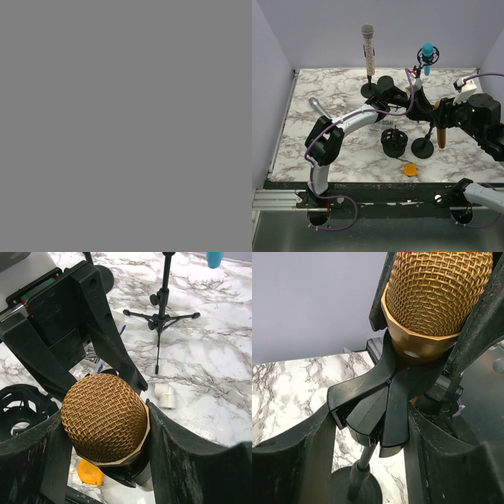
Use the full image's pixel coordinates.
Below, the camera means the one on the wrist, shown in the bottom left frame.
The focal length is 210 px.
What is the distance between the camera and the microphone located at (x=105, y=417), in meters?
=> 0.114 m
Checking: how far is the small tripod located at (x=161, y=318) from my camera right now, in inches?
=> 18.5 in
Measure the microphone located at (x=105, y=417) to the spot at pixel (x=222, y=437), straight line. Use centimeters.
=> 42.1 cm
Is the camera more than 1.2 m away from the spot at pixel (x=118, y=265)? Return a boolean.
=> false
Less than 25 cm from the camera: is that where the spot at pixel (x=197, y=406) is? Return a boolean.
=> false
